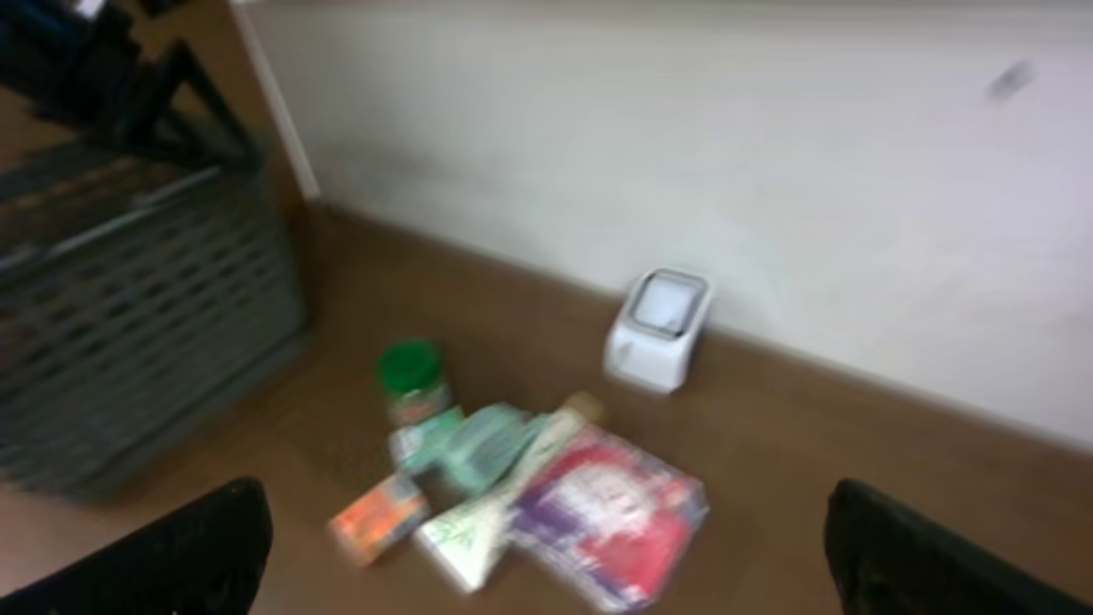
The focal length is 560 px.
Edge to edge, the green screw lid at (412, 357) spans 6.6 cm.
